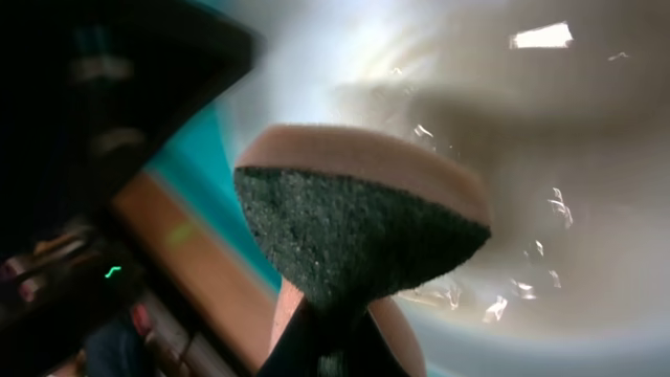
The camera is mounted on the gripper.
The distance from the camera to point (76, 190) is 9 centimetres.
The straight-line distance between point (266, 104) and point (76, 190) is 9 centimetres.
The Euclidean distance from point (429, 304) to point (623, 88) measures 11 centimetres.
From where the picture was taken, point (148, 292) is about 34 centimetres away.
